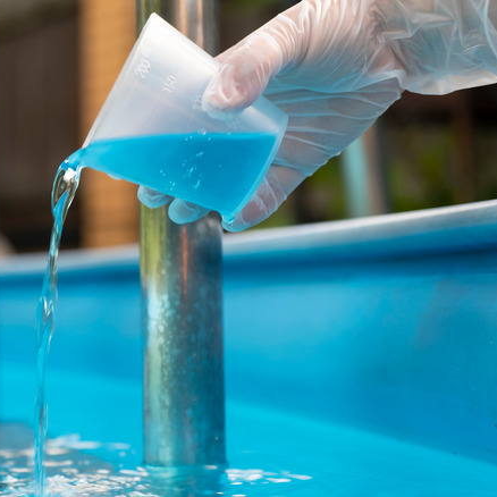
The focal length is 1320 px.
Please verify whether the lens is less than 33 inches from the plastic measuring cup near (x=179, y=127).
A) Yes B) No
A
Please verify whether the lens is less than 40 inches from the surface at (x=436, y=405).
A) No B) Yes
B
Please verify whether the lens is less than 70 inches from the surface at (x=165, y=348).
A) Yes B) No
A
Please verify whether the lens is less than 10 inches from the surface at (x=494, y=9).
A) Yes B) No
B
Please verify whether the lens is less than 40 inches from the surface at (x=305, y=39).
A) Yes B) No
A
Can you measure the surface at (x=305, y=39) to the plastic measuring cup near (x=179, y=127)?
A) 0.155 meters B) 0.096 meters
B
